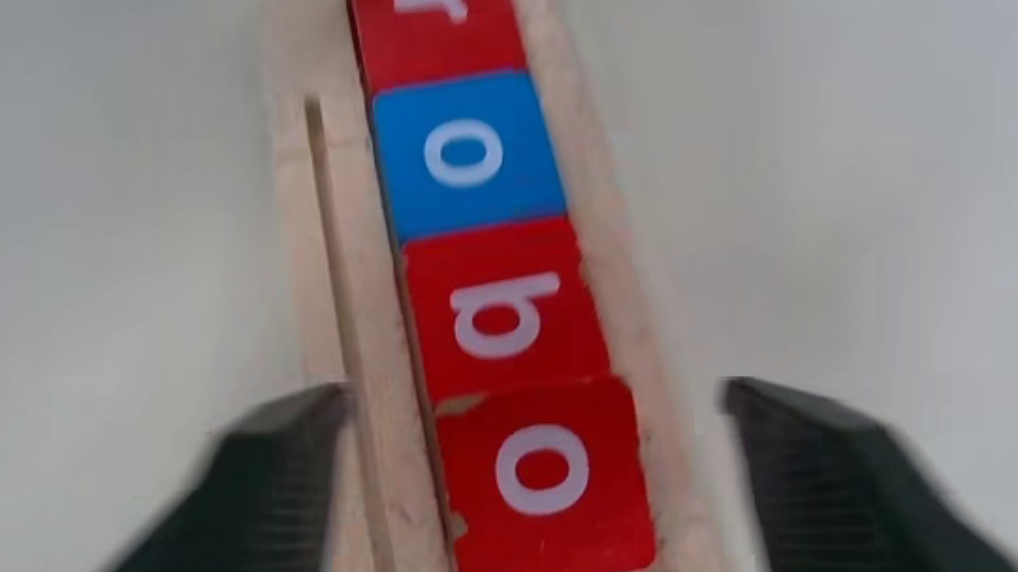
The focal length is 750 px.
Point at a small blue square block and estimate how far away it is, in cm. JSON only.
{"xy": [465, 145], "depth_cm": 12.5}
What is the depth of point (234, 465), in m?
0.074
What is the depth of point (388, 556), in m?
0.108
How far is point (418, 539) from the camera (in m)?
0.108
